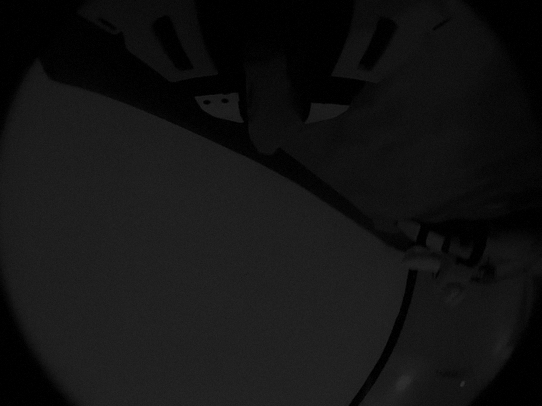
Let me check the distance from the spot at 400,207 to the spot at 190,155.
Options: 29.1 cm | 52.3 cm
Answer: 29.1 cm
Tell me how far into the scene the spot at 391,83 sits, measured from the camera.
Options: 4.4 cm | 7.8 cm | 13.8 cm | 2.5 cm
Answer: 7.8 cm
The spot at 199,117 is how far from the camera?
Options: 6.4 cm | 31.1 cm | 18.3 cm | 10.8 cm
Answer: 18.3 cm
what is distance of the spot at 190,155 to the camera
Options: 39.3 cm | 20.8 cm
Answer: 20.8 cm
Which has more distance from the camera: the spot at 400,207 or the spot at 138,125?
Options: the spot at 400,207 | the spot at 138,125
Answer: the spot at 400,207
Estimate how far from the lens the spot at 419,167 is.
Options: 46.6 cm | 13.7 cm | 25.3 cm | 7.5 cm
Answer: 13.7 cm
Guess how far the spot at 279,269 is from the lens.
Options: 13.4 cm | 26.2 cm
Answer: 26.2 cm
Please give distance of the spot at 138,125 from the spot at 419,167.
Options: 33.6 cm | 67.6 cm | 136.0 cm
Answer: 33.6 cm
